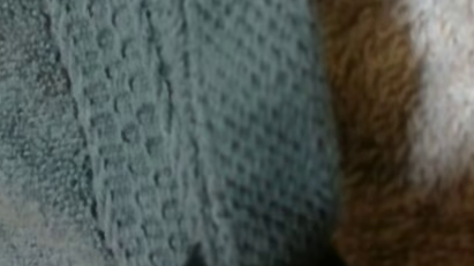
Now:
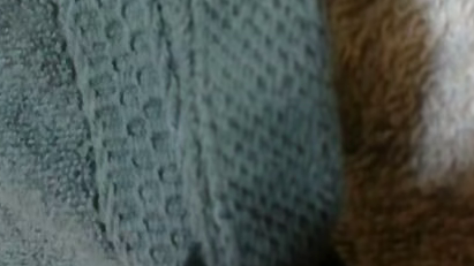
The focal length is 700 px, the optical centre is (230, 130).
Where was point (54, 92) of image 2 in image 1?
[50, 102]
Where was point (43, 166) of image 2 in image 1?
[39, 177]
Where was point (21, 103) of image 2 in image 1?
[15, 115]
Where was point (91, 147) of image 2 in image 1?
[87, 156]
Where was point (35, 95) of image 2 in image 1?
[30, 106]
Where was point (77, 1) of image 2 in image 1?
[69, 12]
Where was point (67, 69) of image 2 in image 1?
[62, 79]
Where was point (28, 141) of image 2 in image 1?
[23, 152]
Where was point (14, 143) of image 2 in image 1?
[10, 155]
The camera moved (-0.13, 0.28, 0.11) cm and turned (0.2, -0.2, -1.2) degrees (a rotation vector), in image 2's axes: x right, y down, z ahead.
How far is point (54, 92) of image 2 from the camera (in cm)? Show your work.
Same point in image 1: (50, 102)
Lens distortion: small
Without the rotation = (50, 102) rotated by (-0.2, 0.2, 1.2) degrees = (53, 101)
Parallax in y = 101 - 92 = 9 px, too small to triangulate
Estimated depth ≈ 15.6 cm
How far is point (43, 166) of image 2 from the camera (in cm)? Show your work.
Same point in image 1: (39, 177)
Lens distortion: small
Without the rotation = (39, 177) rotated by (-0.2, 0.2, 1.2) degrees = (41, 175)
Parallax in y = 175 - 166 = 9 px, too small to triangulate
Estimated depth ≈ 16.7 cm
